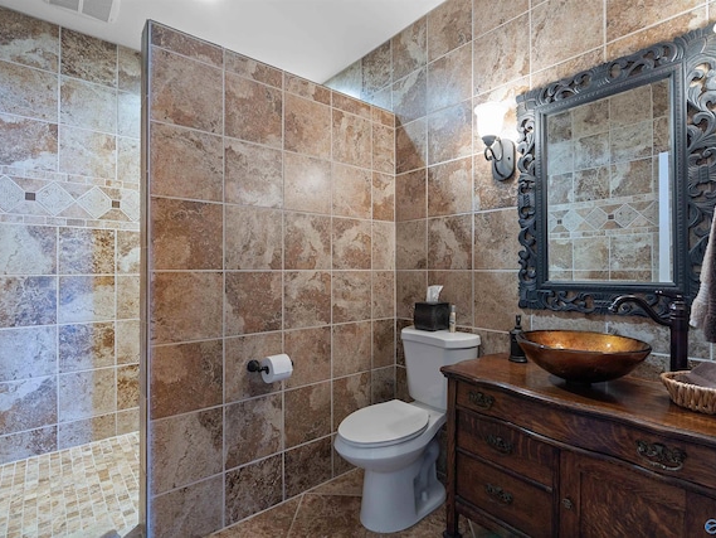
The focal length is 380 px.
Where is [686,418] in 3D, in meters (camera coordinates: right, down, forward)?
(0.89, 0.41, 1.05)

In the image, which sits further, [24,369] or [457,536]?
[24,369]

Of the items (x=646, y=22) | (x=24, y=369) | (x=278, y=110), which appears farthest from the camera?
(x=24, y=369)

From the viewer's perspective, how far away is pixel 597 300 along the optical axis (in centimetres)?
161

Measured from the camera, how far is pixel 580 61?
167 centimetres

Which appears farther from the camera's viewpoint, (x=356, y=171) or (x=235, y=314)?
(x=356, y=171)

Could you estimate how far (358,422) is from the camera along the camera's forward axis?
1.86 meters

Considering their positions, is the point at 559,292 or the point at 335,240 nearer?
the point at 559,292

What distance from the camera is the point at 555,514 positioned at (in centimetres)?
126

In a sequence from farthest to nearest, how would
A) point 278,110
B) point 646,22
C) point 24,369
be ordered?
point 24,369
point 278,110
point 646,22

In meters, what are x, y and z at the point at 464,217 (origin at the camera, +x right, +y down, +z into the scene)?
(0.58, -0.28, 2.10)

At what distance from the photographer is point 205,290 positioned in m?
1.75

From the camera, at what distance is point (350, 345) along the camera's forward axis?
7.56 feet

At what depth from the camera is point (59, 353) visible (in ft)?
8.13

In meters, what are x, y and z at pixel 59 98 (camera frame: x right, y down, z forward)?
(-1.95, -1.11, 2.49)

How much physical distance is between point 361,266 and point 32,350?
213cm

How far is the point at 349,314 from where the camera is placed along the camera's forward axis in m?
2.29

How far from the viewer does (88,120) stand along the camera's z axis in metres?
2.60

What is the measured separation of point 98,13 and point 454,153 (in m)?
2.29

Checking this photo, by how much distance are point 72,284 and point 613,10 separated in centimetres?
329

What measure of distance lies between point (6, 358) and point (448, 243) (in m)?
2.73

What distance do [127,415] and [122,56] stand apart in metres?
2.56

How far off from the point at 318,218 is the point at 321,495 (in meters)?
1.50
